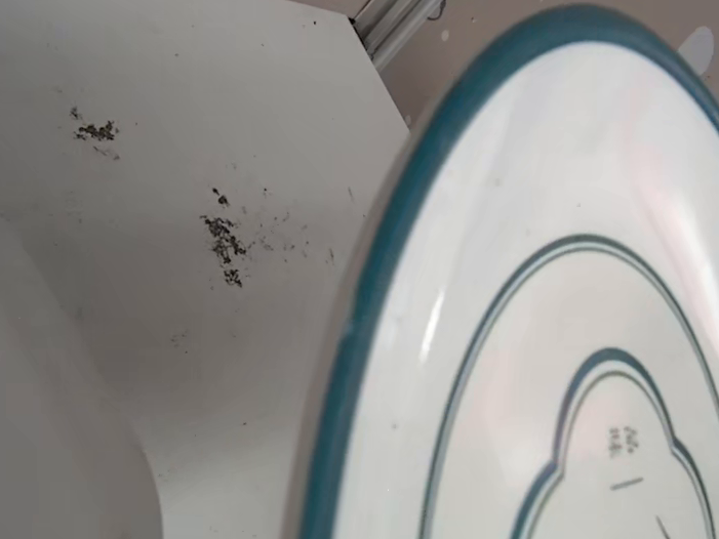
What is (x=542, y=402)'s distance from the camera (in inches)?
4.46

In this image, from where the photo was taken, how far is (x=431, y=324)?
0.295 ft

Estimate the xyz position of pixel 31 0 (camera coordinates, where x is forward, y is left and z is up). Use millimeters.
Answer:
(431, 191, 146)

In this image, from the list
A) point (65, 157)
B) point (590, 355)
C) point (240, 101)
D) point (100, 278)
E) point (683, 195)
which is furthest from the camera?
point (240, 101)

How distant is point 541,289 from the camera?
4.54 inches

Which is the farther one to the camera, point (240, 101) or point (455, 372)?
point (240, 101)

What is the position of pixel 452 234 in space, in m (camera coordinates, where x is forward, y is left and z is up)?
(0.094, -0.013, 0.004)

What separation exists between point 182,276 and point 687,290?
0.299 m

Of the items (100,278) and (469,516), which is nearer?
(469,516)

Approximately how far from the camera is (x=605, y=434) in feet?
0.416

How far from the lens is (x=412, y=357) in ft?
0.282

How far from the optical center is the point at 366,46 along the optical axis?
29.43 inches

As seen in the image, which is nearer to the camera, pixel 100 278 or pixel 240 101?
pixel 100 278

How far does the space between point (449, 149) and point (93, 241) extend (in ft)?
1.037

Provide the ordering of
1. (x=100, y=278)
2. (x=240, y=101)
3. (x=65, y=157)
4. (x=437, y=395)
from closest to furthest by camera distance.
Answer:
1. (x=437, y=395)
2. (x=100, y=278)
3. (x=65, y=157)
4. (x=240, y=101)

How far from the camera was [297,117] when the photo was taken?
1.824 ft

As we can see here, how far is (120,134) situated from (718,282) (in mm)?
353

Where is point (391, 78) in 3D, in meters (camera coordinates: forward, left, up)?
(0.766, -0.037, 0.190)

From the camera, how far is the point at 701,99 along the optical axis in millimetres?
154

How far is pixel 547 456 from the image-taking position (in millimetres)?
113

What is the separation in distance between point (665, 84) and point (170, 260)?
12.12 inches

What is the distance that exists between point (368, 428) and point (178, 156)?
39.4cm

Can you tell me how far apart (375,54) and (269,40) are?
20.0 centimetres
